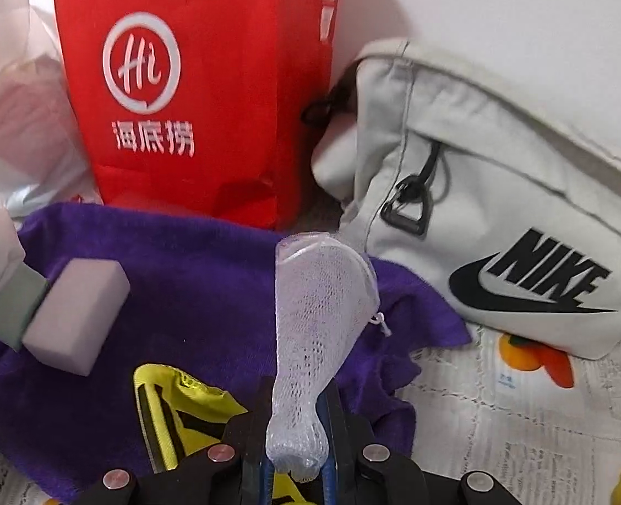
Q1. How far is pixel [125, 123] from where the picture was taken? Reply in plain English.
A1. Around 10in.

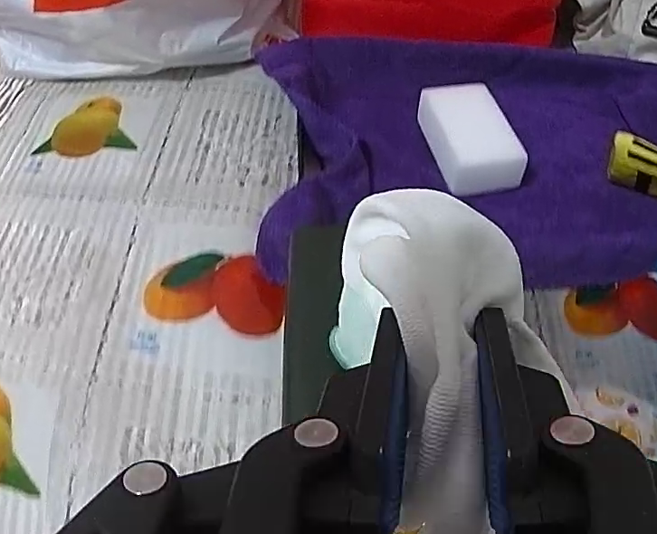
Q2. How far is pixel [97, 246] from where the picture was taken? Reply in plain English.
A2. Around 13in.

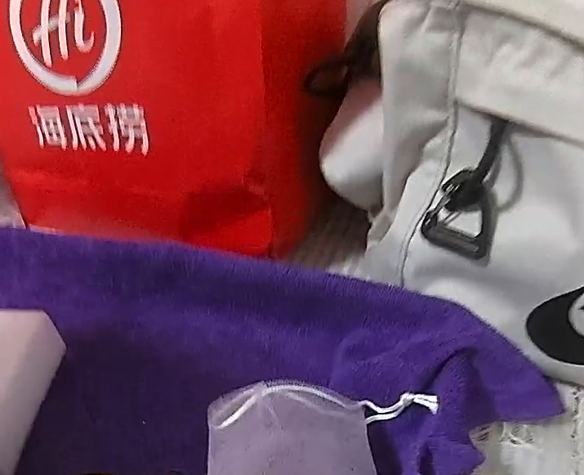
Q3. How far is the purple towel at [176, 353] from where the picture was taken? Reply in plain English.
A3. Around 10in.

